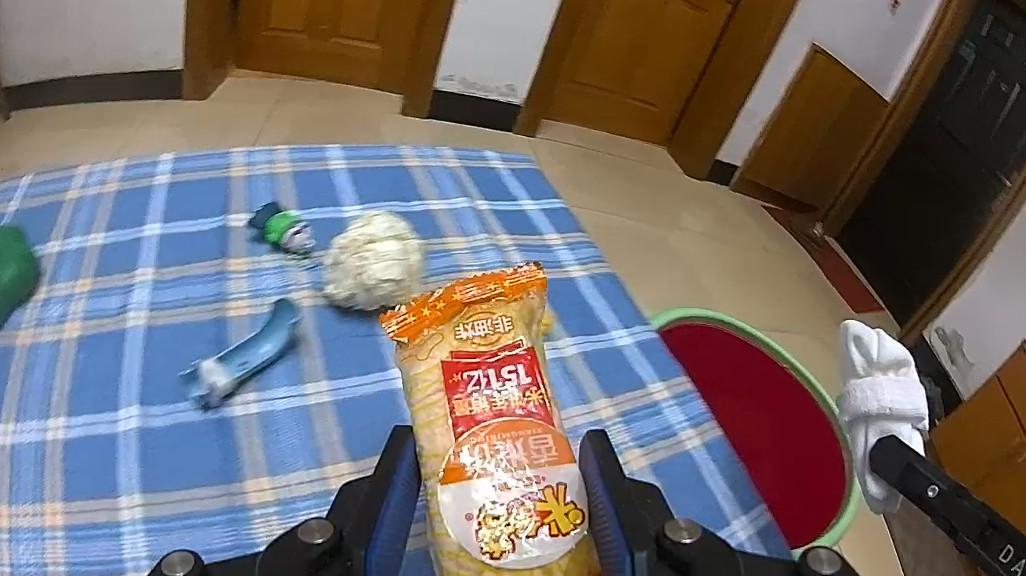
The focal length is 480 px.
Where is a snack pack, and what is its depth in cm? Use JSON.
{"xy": [508, 507], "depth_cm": 9.9}
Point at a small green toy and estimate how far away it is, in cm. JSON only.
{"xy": [282, 228], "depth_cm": 28.3}
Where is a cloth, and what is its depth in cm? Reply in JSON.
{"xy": [883, 397], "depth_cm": 16.1}
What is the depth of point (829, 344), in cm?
150.5
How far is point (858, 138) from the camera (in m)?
1.966
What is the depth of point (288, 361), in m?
0.238
